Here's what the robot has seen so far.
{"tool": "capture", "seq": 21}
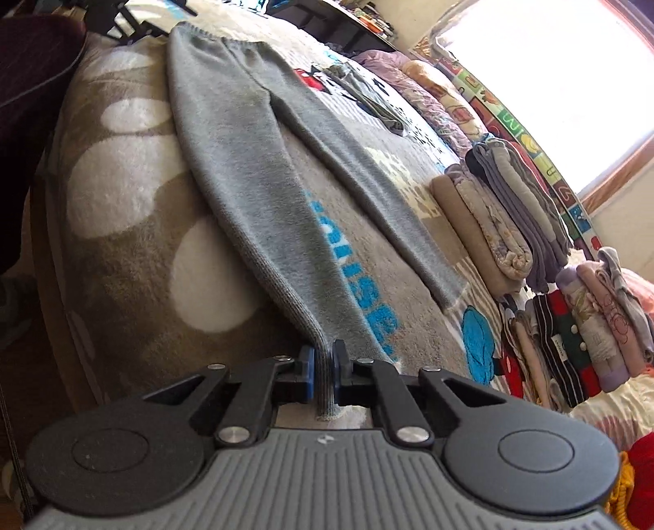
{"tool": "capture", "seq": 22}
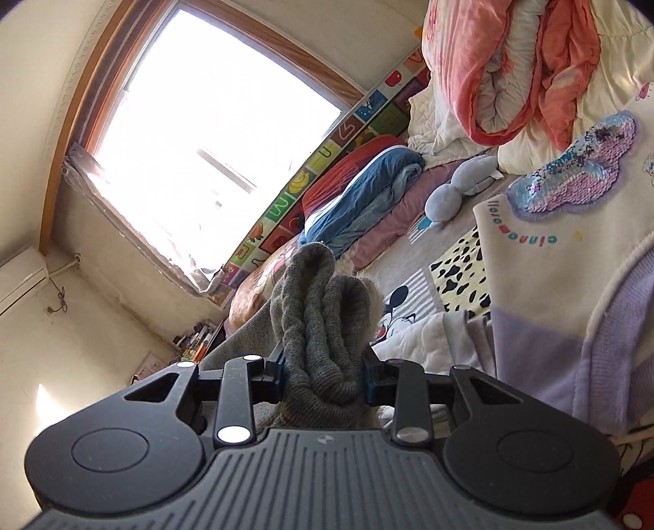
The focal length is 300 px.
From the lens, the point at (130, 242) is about 162.5 centimetres away.
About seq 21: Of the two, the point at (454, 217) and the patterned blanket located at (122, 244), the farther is the point at (454, 217).
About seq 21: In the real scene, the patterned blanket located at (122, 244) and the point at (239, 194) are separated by 9.0 centimetres, point to point.
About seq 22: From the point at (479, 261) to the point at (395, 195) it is 51.6 centimetres.
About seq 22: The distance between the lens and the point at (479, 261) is 55.7 centimetres.
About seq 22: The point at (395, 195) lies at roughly 100.5 centimetres from the camera.
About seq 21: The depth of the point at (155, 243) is 16.0 centimetres.
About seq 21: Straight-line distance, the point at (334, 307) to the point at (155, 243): 12.1 centimetres.
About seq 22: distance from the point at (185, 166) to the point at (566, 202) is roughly 184.4 centimetres
